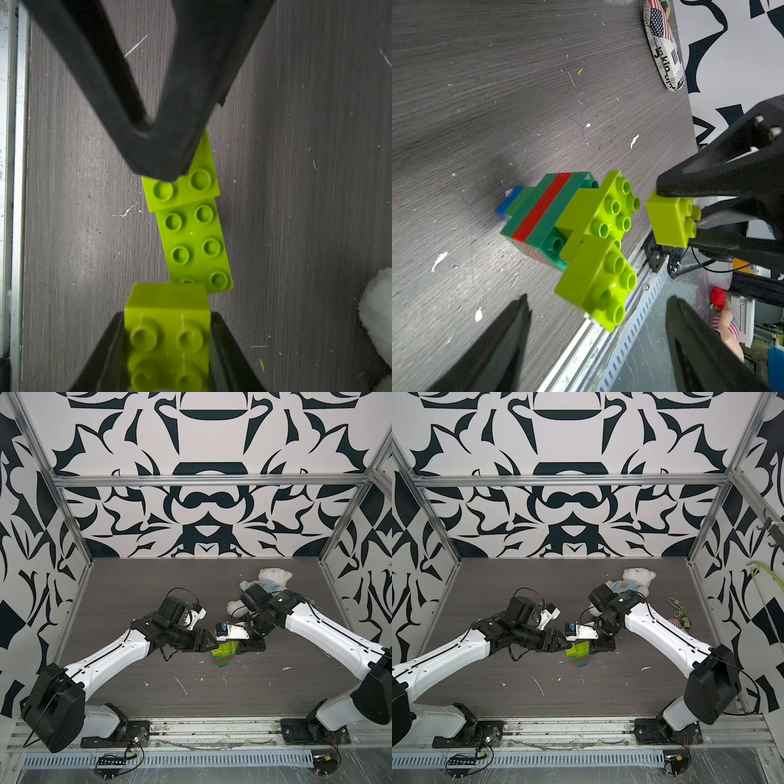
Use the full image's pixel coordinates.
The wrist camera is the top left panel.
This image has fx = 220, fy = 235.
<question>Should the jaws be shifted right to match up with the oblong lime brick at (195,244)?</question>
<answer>yep</answer>
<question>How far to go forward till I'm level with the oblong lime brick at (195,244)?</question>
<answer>26 millimeters</answer>
